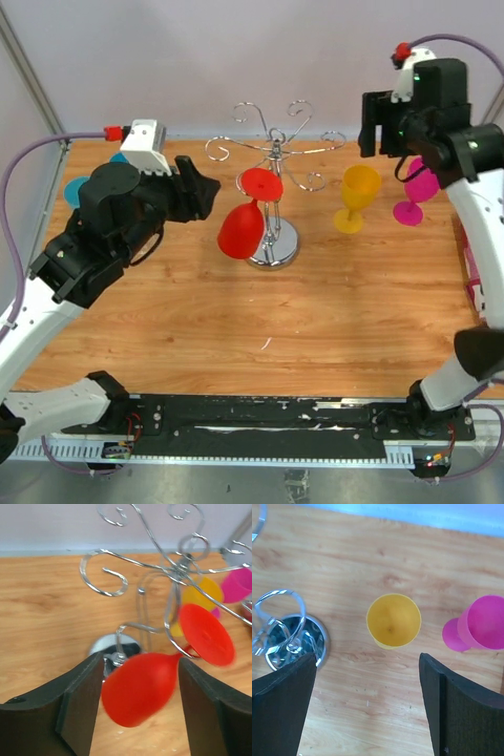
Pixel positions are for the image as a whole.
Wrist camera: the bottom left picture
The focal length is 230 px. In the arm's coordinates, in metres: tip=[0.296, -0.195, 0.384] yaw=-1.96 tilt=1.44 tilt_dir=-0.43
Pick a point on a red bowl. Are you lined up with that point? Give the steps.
Red bowl: pixel (140, 684)
Spot straight below the gripper: (83, 733)
Error right in the image ≈ 0.037 m
Error up in the image ≈ 0.025 m
Image right, in the arm's axes = (cos(yaw), sin(yaw)) = (cos(-1.96), sin(-1.96)) = (-0.379, -0.925)
Image up, in the arm's axes = (-sin(yaw), cos(yaw)) = (0.925, -0.379)
Move = error right × image right + error up × image up = 0.037 × (-0.379, -0.925) + 0.025 × (0.925, -0.379) = (0.009, -0.044) m
New position = tip + move = (0.296, -0.195) + (0.009, -0.044) = (0.305, -0.239) m
Length of the move = √(0.009² + (-0.044)²) = 0.045 m
Lined up (within 0.02 m)? 0.045 ≥ 0.02, so no
